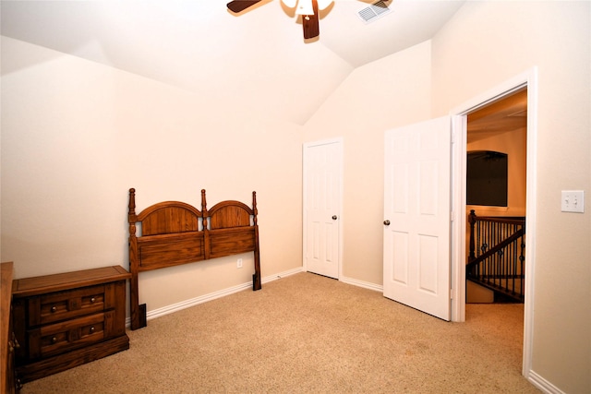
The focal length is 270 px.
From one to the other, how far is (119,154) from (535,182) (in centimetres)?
335

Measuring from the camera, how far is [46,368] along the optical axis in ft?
6.03

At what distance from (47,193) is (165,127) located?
45.8 inches

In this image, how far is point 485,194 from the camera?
20.0 ft

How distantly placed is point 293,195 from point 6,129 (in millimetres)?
3120

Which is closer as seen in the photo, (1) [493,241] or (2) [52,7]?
(2) [52,7]

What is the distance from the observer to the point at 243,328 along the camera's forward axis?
249 centimetres

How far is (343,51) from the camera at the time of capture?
10.9ft

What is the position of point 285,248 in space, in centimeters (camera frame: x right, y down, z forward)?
(-15, 80, 410)

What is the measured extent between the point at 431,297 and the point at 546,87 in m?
2.04

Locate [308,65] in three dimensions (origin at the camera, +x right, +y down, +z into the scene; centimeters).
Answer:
(17, -166, 337)

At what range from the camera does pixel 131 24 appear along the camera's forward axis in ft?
7.34

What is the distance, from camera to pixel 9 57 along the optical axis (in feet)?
6.63

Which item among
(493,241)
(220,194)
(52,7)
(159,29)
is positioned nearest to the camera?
(52,7)

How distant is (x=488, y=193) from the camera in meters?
6.04

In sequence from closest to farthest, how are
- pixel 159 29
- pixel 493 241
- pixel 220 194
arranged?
pixel 159 29
pixel 220 194
pixel 493 241

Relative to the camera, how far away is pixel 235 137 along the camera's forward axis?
3449 millimetres

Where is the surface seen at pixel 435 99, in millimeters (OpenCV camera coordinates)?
(1546, -1081, 2936)

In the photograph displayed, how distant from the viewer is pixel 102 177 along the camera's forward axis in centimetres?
244

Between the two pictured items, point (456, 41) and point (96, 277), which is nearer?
point (96, 277)

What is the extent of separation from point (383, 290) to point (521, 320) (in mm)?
1313

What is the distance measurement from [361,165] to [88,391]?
134 inches
